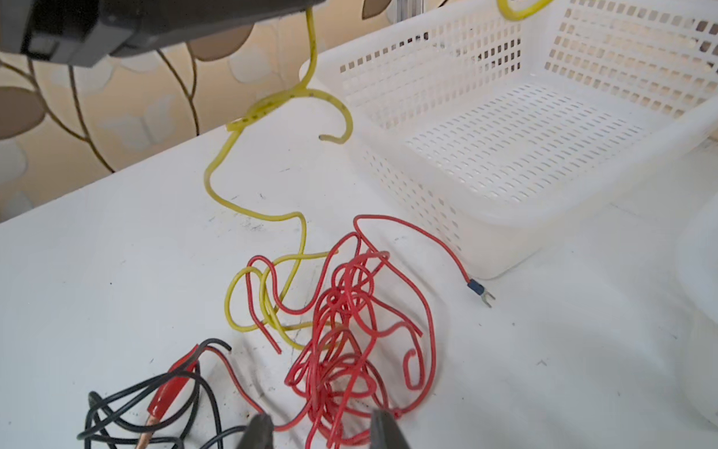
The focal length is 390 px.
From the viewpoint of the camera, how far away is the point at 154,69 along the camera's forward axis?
48.5 cm

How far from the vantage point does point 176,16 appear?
9.6 centimetres

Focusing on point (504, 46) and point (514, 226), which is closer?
point (514, 226)

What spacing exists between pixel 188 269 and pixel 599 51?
48.2 cm

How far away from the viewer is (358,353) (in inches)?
10.40

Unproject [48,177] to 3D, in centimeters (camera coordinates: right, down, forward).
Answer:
(-40.9, -5.8, 46.8)

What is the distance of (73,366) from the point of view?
0.28 m

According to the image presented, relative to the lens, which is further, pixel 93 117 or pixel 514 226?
pixel 93 117

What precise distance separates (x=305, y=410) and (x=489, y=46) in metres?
0.42

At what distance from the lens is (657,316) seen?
286 millimetres

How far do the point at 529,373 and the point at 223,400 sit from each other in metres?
0.20

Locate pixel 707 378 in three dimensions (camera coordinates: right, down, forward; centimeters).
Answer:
(17.4, 7.3, 21.8)

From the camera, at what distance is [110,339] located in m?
0.29

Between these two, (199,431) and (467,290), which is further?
(467,290)

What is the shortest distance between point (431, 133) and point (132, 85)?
38.7 cm

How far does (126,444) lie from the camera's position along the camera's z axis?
0.776 ft

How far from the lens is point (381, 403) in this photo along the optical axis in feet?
0.83
